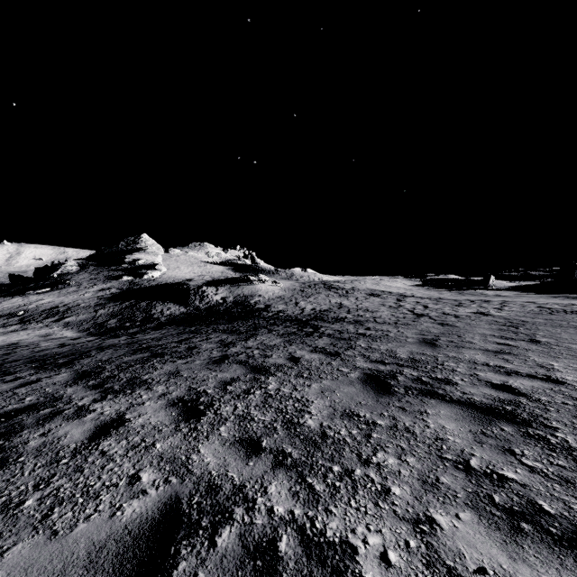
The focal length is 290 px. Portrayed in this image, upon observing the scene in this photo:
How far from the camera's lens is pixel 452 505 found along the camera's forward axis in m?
2.20

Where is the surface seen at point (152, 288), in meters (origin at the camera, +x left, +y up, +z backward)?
(19.75, 0.07, -42.00)

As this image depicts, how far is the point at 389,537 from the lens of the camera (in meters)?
1.92

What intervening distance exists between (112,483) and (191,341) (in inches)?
350

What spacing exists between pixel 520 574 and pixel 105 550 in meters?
2.54

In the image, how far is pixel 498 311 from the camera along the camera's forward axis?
1600 cm

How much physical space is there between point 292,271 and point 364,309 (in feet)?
176

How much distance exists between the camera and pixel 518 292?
44781 millimetres

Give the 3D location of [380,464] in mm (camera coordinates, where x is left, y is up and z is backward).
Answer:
(-867, -1669, -2732)

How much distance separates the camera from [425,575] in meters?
1.65

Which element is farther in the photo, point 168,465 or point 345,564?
point 168,465

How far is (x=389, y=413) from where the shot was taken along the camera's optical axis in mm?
3836

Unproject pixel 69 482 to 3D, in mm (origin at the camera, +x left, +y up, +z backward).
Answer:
(1986, -1765, -2621)

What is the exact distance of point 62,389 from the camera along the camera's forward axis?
565 cm

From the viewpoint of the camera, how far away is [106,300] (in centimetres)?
3528

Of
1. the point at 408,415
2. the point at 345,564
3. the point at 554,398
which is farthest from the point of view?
the point at 554,398

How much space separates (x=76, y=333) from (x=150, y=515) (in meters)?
25.3

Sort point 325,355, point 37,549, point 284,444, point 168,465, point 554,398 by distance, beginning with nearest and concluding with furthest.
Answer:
1. point 37,549
2. point 168,465
3. point 284,444
4. point 554,398
5. point 325,355

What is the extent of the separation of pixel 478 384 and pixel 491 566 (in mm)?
3681

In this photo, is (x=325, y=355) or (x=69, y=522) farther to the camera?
(x=325, y=355)

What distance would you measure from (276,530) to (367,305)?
22.3 metres

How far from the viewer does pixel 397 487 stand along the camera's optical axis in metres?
2.42

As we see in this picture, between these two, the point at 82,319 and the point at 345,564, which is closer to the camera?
the point at 345,564
